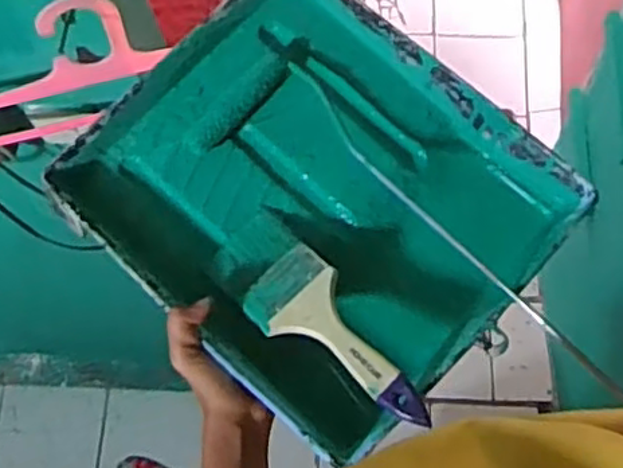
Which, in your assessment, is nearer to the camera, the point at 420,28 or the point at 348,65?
the point at 348,65

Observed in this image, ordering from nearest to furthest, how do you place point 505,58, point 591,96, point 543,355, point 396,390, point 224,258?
point 396,390 → point 224,258 → point 591,96 → point 543,355 → point 505,58

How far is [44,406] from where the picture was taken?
2.343m

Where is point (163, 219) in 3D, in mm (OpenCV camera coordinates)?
(-123, -12, 663)

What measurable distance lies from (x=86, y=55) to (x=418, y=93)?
1.144 ft

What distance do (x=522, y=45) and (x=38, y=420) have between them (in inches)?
77.89

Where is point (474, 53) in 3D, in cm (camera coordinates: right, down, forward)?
(57.7, -63.9, 282.5)

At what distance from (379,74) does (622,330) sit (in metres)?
1.280

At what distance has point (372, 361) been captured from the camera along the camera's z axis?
574mm

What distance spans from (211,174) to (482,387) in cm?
182.8

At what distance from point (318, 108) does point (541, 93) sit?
216.9cm

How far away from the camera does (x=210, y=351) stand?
0.588 m

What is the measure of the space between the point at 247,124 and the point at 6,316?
1.926 meters

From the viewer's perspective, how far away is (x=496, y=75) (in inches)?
108.49

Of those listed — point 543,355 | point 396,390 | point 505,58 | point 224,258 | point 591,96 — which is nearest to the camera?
point 396,390

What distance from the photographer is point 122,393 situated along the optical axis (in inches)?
91.00

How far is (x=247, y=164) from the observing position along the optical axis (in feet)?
2.209

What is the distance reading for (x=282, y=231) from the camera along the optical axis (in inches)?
25.53

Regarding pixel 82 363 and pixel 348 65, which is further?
pixel 82 363

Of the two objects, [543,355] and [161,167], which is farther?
[543,355]

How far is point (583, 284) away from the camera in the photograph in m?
1.901

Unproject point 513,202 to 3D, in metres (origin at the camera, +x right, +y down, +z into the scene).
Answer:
(0.167, -0.026, 0.661)

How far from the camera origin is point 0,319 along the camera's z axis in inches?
93.79
